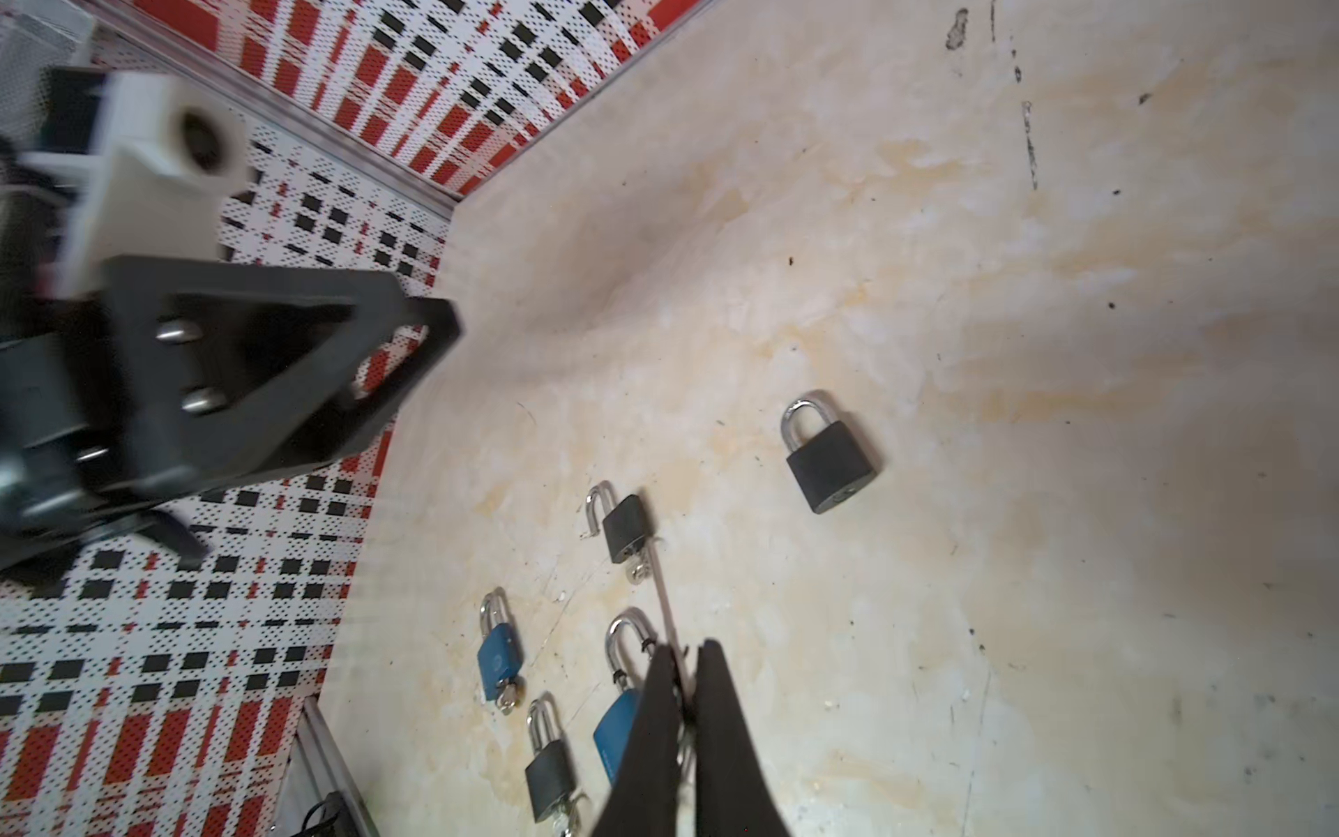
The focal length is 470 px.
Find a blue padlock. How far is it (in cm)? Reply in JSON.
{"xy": [499, 655], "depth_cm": 34.6}
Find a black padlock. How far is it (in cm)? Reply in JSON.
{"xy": [830, 463], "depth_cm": 21.1}
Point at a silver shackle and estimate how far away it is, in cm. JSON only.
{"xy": [811, 399], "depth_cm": 23.8}
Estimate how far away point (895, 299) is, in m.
0.222
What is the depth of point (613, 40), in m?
0.514
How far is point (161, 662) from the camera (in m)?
0.570
